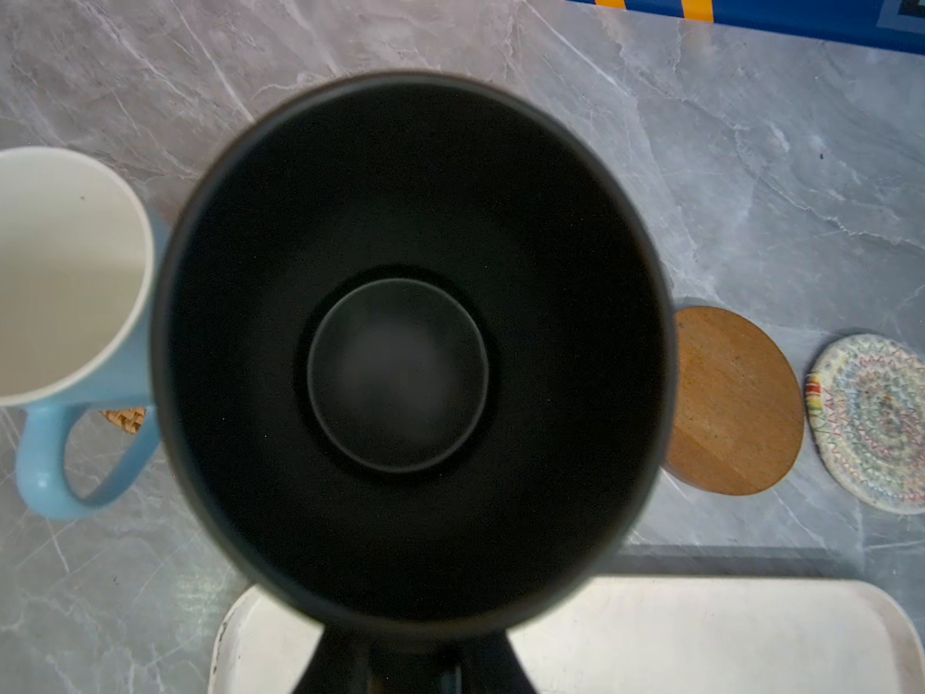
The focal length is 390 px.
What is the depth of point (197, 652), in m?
0.20
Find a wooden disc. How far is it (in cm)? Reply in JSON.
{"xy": [740, 406], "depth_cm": 24.0}
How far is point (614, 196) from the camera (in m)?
0.07
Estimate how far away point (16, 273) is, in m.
0.16
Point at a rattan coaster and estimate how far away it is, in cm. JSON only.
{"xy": [864, 446], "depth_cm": 24.6}
